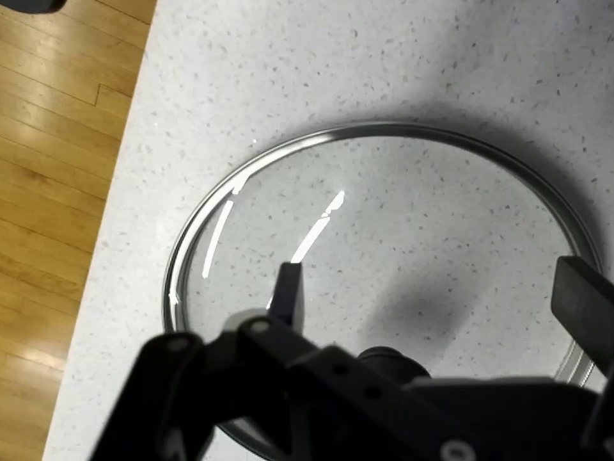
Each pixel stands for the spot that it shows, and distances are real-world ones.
The vector from the point at <41, 418> to the point at <130, 41> has a length of 52 in.
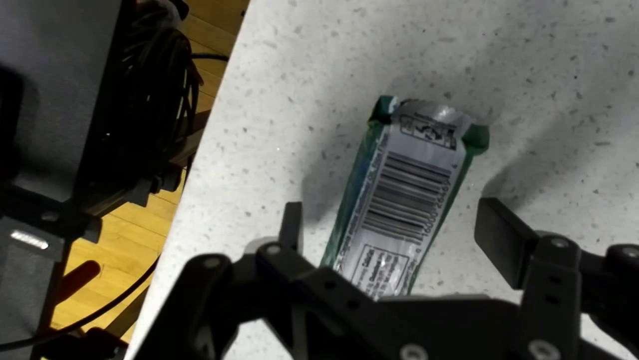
The vector from the point at <24, 341> to the black linkage @ <444, 322> has a length of 12 in.
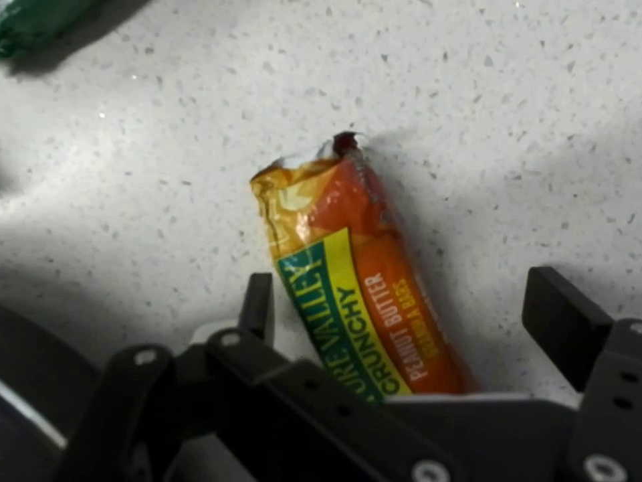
The vector from the point at <517, 436> to the counter @ <176, 100> has a length of 6 in.
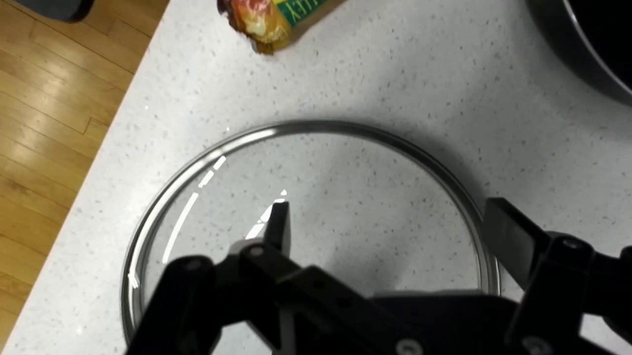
The vector from the point at <14, 167> to the point at <481, 145> has a length of 52 in.
